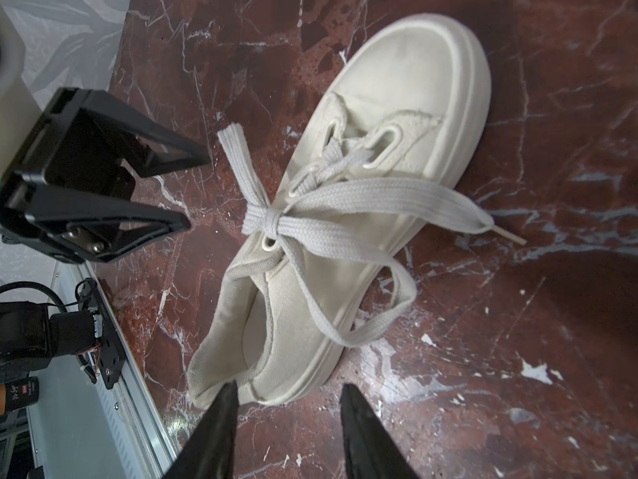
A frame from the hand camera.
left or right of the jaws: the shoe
right

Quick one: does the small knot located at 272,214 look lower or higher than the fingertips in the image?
higher

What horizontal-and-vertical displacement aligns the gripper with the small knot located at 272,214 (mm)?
left: 5 mm, up: 33 mm

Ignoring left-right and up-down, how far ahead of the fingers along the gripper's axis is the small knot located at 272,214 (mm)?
around 76 mm

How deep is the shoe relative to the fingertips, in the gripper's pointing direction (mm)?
around 82 mm

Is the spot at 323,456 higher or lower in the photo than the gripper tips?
lower

